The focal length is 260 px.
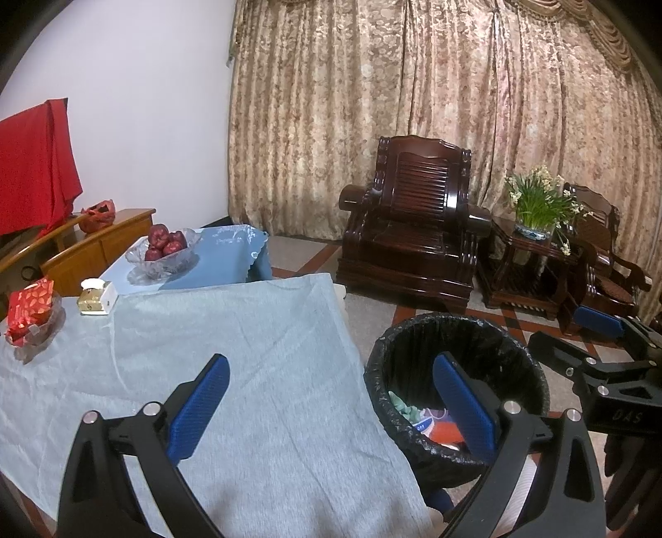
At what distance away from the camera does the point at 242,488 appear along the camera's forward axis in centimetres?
21.4

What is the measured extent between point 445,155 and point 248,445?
1.926m

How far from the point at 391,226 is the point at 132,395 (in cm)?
160.7

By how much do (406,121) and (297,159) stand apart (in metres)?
1.006

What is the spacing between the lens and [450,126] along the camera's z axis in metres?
1.508

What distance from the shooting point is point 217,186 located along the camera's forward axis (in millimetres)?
2244

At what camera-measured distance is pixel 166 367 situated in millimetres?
368

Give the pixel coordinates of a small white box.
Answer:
(97, 296)

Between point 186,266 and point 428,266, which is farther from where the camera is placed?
point 428,266

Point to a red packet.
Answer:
(31,311)

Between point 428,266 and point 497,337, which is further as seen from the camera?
point 428,266

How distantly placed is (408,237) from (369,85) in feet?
4.269

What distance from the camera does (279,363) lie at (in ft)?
1.338

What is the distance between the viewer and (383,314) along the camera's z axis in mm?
1362

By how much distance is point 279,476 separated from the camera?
235 millimetres

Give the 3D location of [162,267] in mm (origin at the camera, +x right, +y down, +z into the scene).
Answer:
(-487, -40, 615)

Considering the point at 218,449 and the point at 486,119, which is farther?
the point at 486,119

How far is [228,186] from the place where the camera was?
2.373 metres

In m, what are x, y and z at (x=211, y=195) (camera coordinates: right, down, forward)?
(-1.176, -0.848, 2.191)
